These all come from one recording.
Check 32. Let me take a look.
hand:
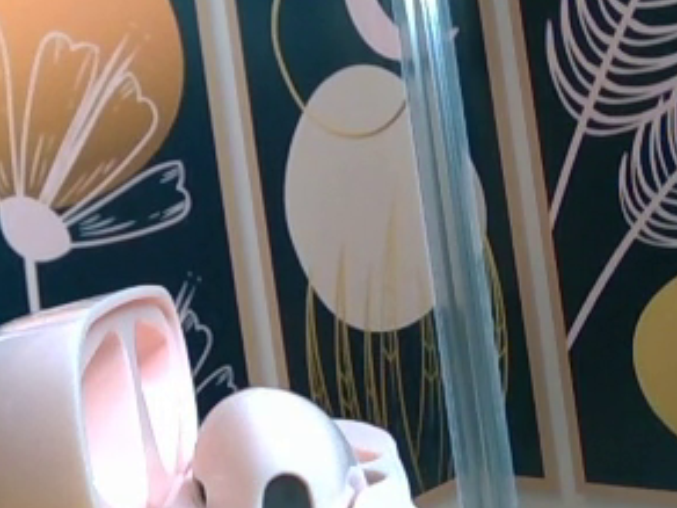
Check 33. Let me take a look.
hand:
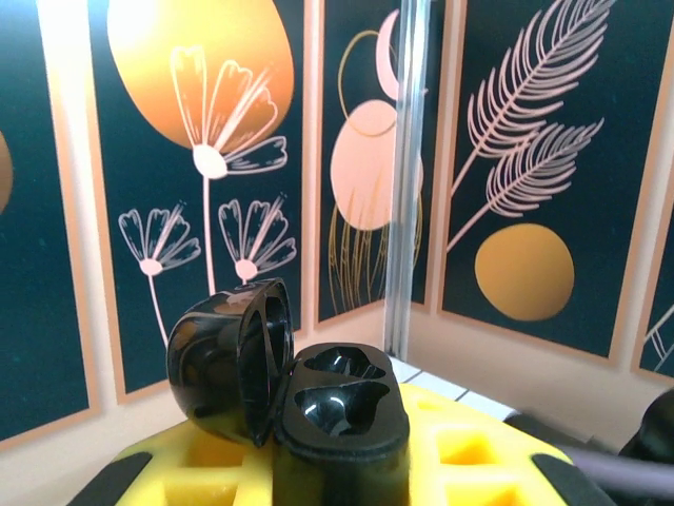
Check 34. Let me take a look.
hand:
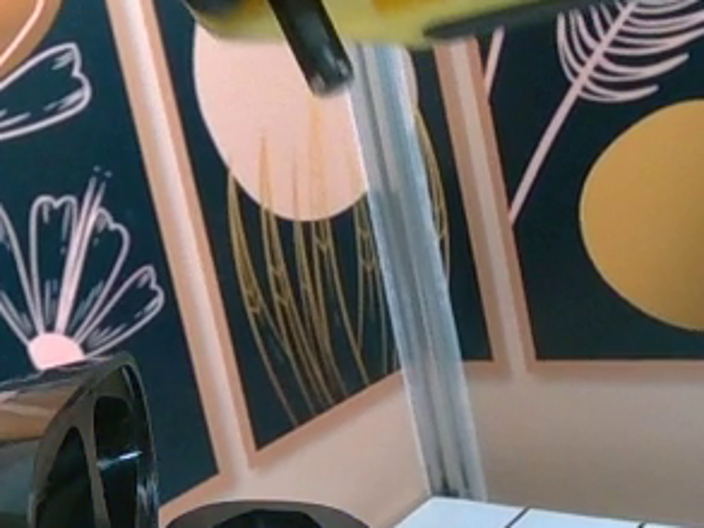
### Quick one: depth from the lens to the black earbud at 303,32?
About 12.0 centimeters

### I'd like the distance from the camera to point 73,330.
About 62.8 centimeters

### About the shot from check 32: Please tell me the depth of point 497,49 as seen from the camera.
About 88.2 centimeters

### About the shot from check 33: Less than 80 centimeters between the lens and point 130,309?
Yes

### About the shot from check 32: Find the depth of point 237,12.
About 76.1 centimeters

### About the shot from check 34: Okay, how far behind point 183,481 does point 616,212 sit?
About 10.6 centimeters

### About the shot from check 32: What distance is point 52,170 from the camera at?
About 62.3 centimeters

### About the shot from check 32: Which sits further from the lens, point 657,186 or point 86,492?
Point 657,186

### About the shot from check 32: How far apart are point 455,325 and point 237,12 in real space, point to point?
About 37.6 centimeters

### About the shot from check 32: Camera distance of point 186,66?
About 71.7 centimeters

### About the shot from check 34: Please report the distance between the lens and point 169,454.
About 69.0 centimeters

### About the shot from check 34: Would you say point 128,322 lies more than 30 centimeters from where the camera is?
Yes

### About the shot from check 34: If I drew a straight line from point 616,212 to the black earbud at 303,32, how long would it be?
About 71.6 centimeters

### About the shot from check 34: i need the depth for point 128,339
About 66.5 centimeters

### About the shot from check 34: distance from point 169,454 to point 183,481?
About 2.4 centimeters

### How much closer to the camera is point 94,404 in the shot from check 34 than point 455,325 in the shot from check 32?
84.6 centimeters

